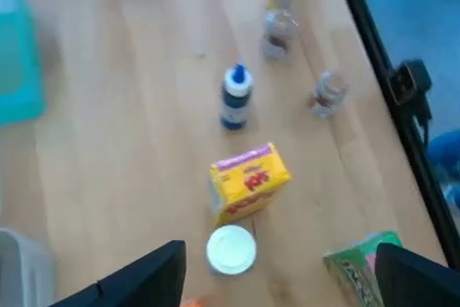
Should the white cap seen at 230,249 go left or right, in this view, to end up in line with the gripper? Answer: right
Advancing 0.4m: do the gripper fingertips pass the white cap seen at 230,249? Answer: yep
